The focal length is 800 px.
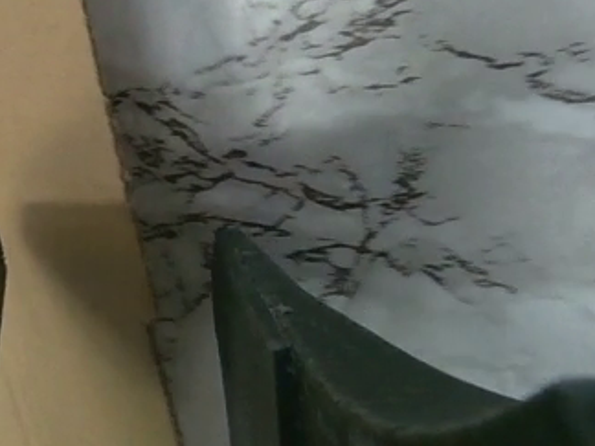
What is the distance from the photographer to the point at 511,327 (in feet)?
0.49

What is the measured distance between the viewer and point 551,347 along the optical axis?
0.15m

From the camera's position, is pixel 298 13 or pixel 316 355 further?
pixel 298 13

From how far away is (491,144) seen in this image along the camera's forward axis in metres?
0.14

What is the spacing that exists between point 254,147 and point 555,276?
5.5 centimetres

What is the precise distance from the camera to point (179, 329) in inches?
6.62

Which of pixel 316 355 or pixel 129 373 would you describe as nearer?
pixel 316 355

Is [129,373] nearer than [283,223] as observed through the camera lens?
No

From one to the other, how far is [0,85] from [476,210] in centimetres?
9.7

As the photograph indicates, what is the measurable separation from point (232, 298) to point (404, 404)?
48 mm

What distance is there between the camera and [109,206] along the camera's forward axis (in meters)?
0.16

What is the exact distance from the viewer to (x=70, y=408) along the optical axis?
0.601 feet

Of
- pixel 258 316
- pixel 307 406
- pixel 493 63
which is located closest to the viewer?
pixel 307 406

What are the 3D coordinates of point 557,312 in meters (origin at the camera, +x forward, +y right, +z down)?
(0.147, 0.042, 0.015)

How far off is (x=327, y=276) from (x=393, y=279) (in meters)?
0.01

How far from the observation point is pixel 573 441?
3.6cm

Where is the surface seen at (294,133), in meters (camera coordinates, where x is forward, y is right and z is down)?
(0.148, -0.001, -0.016)

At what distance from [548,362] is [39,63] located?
0.11 meters

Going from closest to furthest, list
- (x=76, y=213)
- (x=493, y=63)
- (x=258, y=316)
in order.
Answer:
(x=258, y=316), (x=493, y=63), (x=76, y=213)

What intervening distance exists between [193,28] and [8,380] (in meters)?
0.10

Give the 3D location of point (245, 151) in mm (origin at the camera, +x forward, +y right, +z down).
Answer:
(151, -10, -14)

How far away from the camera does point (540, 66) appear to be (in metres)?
0.13

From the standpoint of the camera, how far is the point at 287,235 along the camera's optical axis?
15.5 centimetres
